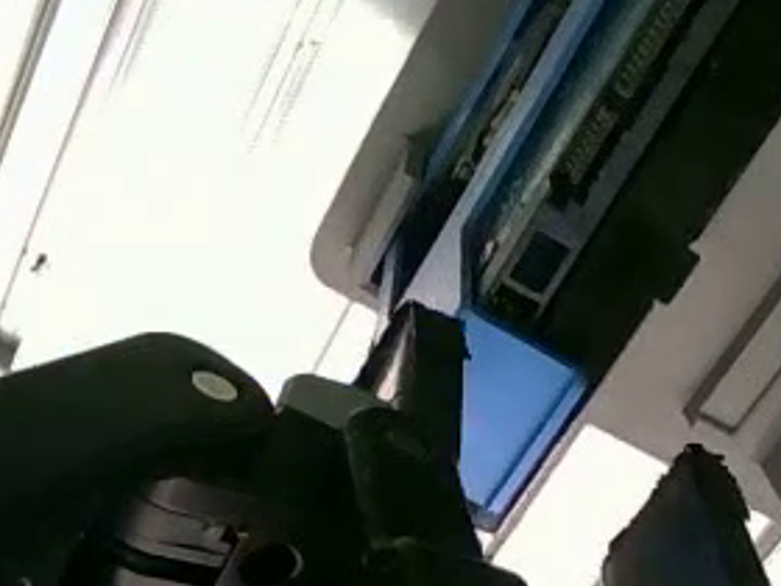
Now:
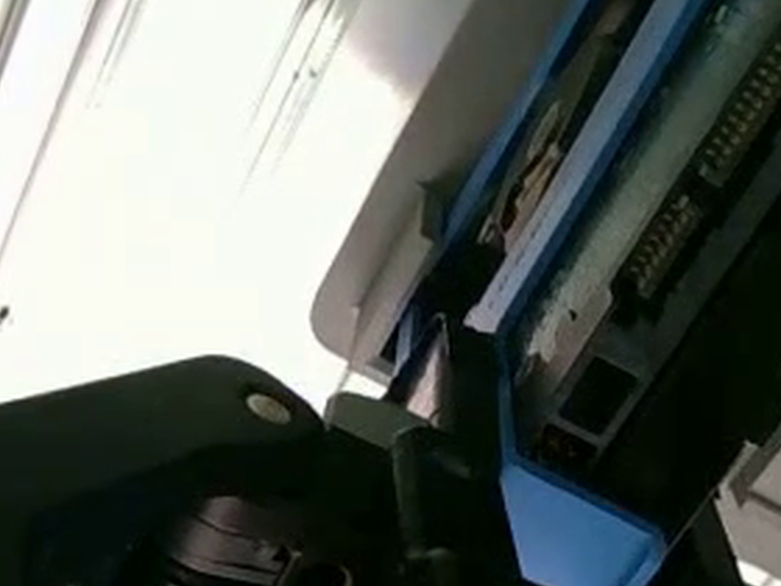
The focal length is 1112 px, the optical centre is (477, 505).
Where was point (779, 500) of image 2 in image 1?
[726, 421]
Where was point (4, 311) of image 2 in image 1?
[42, 257]
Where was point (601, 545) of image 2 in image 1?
[534, 382]
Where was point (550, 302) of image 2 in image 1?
[506, 204]
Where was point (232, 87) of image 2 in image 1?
[242, 57]
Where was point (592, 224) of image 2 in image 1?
[531, 138]
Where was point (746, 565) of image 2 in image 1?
hidden
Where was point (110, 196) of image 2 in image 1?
[135, 154]
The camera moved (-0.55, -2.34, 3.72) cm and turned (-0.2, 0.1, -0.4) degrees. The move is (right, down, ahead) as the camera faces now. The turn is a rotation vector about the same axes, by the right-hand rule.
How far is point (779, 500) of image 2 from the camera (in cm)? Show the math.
Same point in image 1: (726, 421)
Lens distortion: small
Without the rotation = (726, 421) rotated by (0.2, -0.1, 0.4) degrees = (725, 419)
Disparity in y = 419 - 500 = -81 px
Pixels from centre = 419 - 505 = -86 px
Depth = (focal length * move down - pixels from centre * move ahead) / disparity = (1112 * (-2.34) - (-86) * 3.72) / (-81) = (-2602.08 - (-319.92)) / (-81) = -2282.16 / (-81) = 28.2 cm
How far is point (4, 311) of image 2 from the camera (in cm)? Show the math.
Same point in image 1: (42, 257)
Lens distortion: small
Without the rotation = (42, 257) rotated by (0.2, -0.1, 0.4) degrees = (41, 250)
Disparity in y = 250 - 311 = -61 px
Pixels from centre = 250 - 505 = -255 px
Depth = (focal length * move down - pixels from centre * move ahead) / disparity = (1112 * (-2.34) - (-255) * 3.72) / (-61) = (-2602.08 - (-948.6)) / (-61) = -1653.48 / (-61) = 27.1 cm
